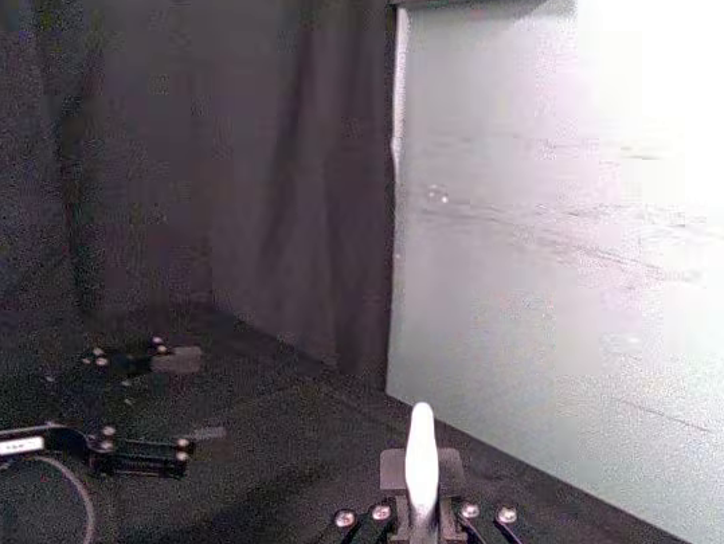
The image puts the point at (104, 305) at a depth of 32.1 inches.
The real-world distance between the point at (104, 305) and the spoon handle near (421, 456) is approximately 30.9 inches.
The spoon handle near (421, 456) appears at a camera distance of 5.7 inches.
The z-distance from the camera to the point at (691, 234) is 24.7 inches.
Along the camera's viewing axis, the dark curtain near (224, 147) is 32.4 inches out.
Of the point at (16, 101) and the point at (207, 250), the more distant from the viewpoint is the point at (207, 250).
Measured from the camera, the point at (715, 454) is 25.6 inches away.
